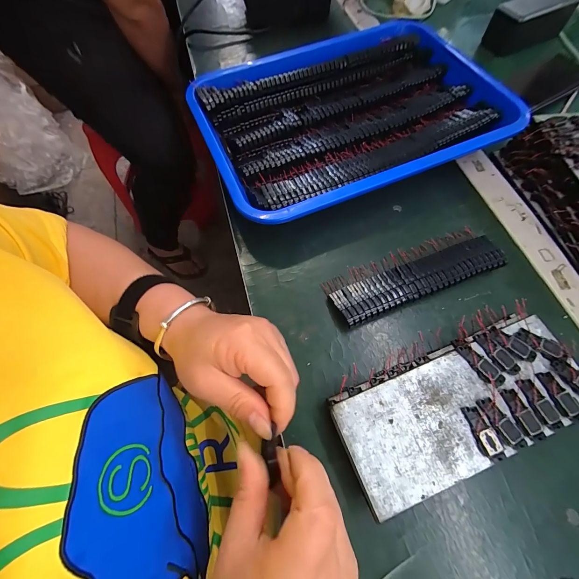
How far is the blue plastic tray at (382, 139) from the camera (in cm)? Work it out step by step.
Edges: (232, 202), (520, 97)
Actual span ≈ 38.9 cm
Apparent span = √((520 - 232)² + (202 - 97)²) = 307 px
Focal length ≈ 290 px
Distance from the camera = focal length · actual span / apparent span = 290 · 38.9 / 307 = 36.7 cm
